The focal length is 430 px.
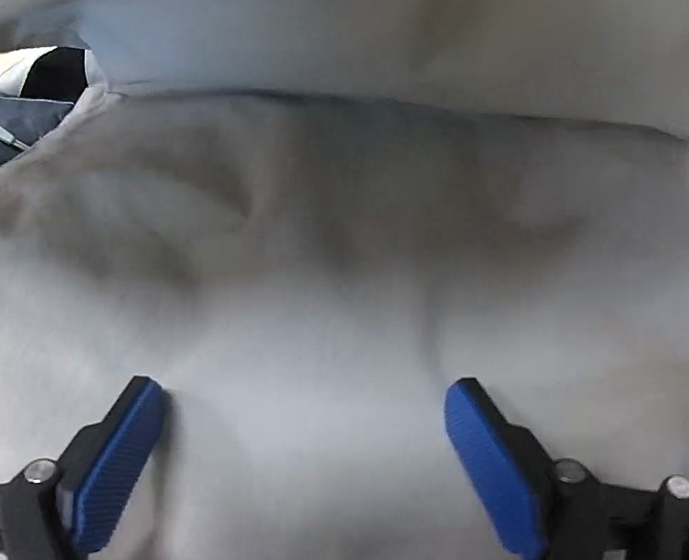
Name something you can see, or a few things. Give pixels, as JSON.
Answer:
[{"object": "light grey garment", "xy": [292, 239]}]

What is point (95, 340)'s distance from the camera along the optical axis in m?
0.136

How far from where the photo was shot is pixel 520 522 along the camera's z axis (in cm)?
7.5

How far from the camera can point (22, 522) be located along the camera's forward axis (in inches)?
2.08

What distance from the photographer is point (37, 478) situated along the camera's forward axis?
6.6cm

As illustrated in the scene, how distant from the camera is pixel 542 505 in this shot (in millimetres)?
73
